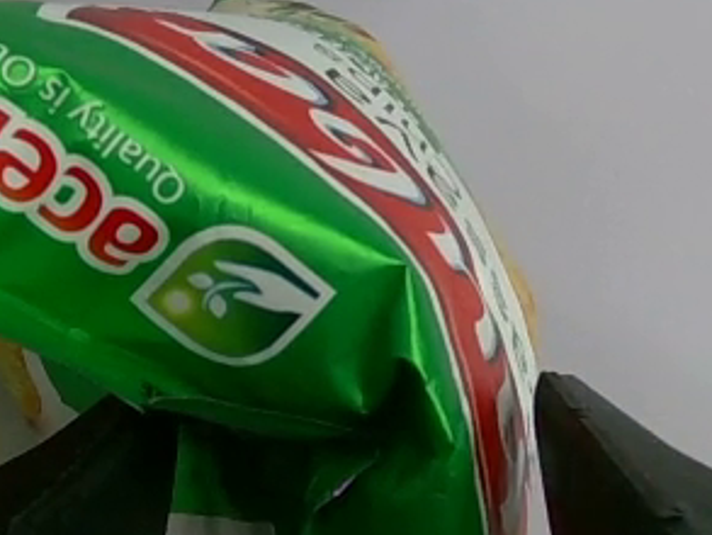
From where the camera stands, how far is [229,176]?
10.1 cm

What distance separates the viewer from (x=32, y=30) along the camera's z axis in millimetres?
103

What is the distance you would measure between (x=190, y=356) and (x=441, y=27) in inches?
13.63

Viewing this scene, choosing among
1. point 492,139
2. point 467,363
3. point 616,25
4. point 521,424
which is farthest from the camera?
point 492,139

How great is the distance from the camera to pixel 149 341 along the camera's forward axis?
4.00 inches

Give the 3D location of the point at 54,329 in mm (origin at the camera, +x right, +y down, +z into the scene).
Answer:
(-31, 6, 99)

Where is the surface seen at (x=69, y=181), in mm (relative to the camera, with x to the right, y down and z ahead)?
(-29, -9, 96)

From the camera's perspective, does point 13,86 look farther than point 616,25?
No

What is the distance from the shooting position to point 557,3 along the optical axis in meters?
0.407

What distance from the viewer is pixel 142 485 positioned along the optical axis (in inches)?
4.88

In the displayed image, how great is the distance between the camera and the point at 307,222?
10.2cm

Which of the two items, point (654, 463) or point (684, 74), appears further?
point (684, 74)

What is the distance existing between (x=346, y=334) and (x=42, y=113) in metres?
0.039

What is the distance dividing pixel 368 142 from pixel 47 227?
4.7cm

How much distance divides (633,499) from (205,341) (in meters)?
0.049

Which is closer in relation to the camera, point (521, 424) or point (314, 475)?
point (314, 475)

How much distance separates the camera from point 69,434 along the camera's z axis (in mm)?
116

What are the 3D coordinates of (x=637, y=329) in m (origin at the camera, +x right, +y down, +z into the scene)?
(0.135, 0.030, 0.452)

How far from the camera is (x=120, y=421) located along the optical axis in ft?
0.393

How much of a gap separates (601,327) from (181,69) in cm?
37.5

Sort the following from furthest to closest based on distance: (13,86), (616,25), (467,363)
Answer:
1. (616,25)
2. (467,363)
3. (13,86)

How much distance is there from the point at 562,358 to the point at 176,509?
362 millimetres

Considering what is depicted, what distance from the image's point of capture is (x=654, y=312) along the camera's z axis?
447 millimetres
